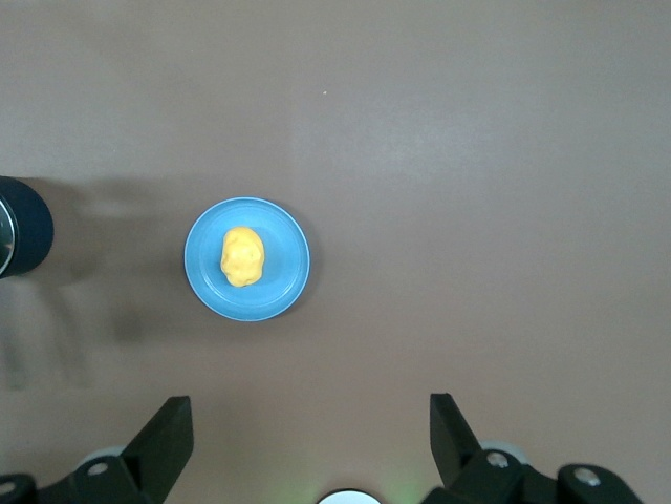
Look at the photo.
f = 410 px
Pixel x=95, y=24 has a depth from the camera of 0.62 meters.
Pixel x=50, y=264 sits 0.67 meters from the camera.
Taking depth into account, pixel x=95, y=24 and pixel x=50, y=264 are 0.39 meters apart.
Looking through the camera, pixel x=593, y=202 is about 0.65 meters away.
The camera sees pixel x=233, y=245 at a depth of 0.61 meters.
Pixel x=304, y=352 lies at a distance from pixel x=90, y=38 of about 0.60 meters.
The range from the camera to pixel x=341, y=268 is 0.67 meters.
